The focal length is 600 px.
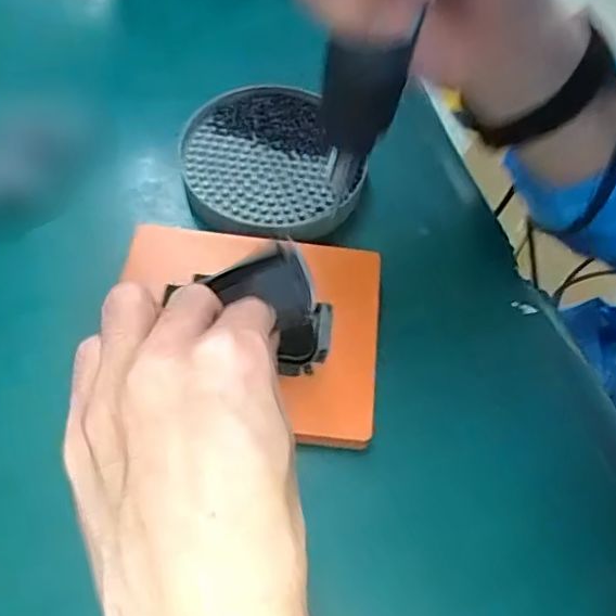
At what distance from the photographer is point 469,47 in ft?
0.740

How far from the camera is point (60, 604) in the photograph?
0.902 ft

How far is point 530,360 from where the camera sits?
338mm

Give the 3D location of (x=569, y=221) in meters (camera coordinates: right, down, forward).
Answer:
(0.147, -0.048, 0.339)

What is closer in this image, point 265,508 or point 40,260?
point 265,508

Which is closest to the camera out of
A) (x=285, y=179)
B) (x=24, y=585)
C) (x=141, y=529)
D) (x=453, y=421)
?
(x=141, y=529)

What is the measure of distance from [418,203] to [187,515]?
264 millimetres

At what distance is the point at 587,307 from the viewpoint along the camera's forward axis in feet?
1.543

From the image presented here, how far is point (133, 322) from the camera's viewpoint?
213mm

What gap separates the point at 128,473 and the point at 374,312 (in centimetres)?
18.1

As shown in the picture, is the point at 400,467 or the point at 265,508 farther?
the point at 400,467

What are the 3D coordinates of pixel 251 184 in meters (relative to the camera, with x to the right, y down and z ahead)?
(-0.035, -0.076, 0.370)

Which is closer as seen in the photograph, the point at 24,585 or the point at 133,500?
the point at 133,500

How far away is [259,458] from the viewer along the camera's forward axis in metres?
0.181

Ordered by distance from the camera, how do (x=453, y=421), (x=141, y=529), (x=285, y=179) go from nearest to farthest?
(x=141, y=529) < (x=453, y=421) < (x=285, y=179)

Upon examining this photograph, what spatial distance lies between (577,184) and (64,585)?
326mm

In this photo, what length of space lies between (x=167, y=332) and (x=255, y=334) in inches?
1.21

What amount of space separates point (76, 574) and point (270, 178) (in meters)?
0.241

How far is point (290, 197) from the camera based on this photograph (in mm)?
367

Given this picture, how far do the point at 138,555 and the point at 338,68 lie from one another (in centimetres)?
17.2

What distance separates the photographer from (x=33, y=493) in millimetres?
294

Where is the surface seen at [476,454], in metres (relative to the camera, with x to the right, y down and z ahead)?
(0.088, 0.077, 0.315)

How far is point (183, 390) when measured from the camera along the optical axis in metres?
0.185
